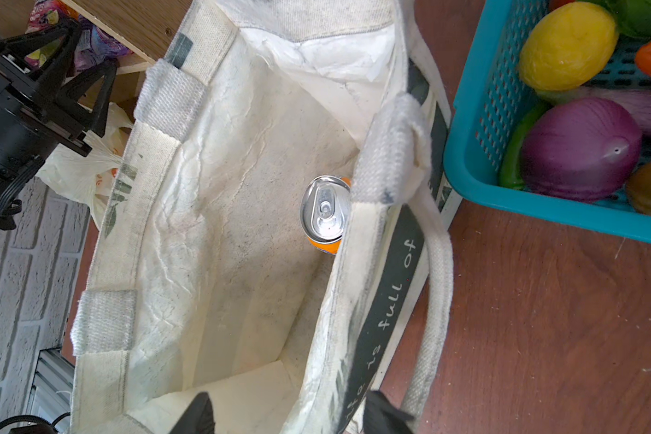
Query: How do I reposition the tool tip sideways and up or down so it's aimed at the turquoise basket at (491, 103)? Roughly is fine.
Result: Right: 17 centimetres and up: 6 centimetres
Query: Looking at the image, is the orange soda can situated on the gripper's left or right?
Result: Right
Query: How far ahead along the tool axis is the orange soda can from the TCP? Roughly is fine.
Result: 19 centimetres
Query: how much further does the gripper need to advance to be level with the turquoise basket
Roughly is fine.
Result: 20 centimetres
